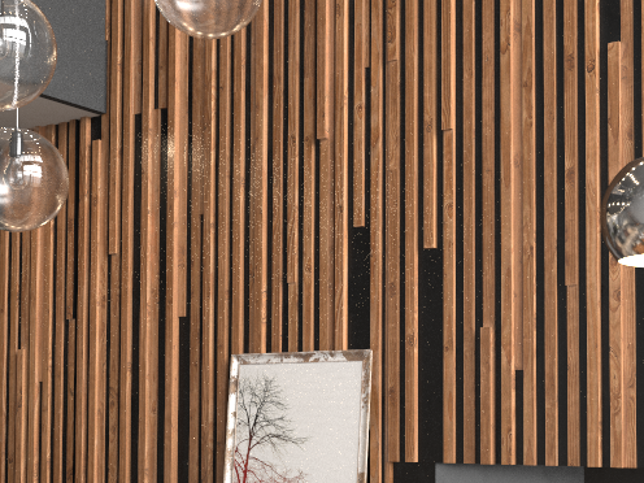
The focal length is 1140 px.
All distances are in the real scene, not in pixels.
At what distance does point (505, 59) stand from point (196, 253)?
1672mm

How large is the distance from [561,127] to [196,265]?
181 centimetres

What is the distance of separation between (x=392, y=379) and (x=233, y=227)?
1069mm

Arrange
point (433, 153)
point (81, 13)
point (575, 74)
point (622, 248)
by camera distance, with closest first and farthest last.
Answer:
1. point (622, 248)
2. point (575, 74)
3. point (433, 153)
4. point (81, 13)

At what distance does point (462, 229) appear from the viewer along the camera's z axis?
4.40 meters

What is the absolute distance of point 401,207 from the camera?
458 centimetres

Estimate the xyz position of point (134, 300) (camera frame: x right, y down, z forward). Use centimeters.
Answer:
(-88, 28, 539)

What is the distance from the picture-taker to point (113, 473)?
531 cm

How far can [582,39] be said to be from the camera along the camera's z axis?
4.22 meters

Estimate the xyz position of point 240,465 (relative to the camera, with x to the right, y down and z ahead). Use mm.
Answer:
(-347, 954, 4792)

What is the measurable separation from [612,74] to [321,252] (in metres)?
1.38

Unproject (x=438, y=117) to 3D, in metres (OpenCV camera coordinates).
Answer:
(0.46, -0.48, 4.54)

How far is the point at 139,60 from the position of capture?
18.2 ft

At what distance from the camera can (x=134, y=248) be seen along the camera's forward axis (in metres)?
5.43

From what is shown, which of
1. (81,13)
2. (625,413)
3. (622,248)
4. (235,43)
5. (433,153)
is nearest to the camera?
(622,248)

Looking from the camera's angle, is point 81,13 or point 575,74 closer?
point 575,74

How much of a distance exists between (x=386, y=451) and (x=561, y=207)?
1179 mm

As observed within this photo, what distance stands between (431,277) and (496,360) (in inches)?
17.2

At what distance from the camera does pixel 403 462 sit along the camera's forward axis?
4.44m

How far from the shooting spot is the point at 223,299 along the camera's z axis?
5.03 metres

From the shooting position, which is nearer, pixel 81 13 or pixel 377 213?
pixel 377 213

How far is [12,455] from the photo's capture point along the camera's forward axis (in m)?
5.74

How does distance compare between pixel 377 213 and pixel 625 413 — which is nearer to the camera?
pixel 625 413
